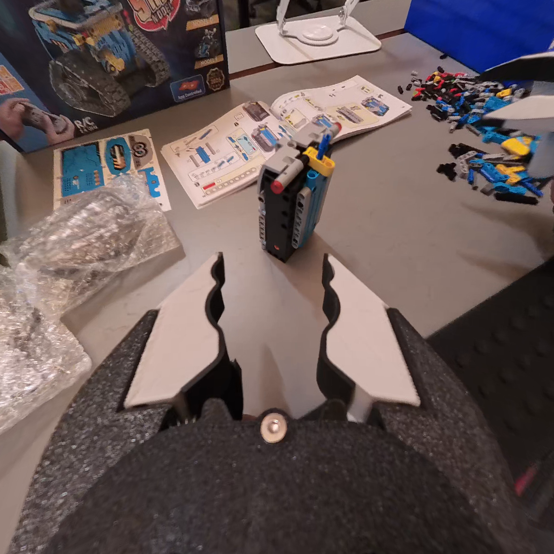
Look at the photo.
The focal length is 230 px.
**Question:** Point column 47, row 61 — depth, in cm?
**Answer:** 26.6

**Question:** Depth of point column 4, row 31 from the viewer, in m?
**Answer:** 0.235

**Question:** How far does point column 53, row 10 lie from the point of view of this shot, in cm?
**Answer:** 24.0

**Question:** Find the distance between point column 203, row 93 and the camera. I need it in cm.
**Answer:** 38.1

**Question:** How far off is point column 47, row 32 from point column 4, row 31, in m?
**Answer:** 0.036

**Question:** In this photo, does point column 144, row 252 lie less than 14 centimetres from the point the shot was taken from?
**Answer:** No.

